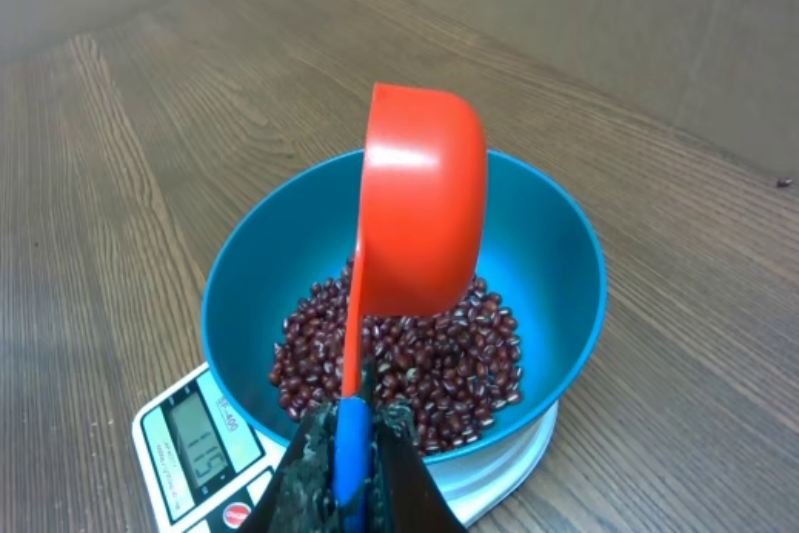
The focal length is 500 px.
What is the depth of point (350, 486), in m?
0.069
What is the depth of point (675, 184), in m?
0.356
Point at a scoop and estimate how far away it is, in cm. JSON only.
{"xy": [424, 173], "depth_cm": 11.0}
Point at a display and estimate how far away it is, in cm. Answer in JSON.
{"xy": [197, 442], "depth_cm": 26.8}
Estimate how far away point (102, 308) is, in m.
0.373
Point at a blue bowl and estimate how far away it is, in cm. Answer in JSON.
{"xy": [287, 248], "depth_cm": 27.1}
